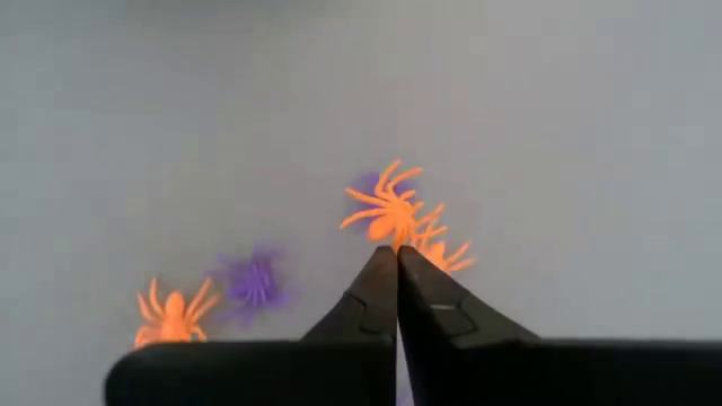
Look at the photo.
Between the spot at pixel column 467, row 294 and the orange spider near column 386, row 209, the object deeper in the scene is the orange spider near column 386, row 209.
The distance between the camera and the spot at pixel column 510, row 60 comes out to 20 cm.
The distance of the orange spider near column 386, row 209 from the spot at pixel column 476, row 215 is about 4 cm.
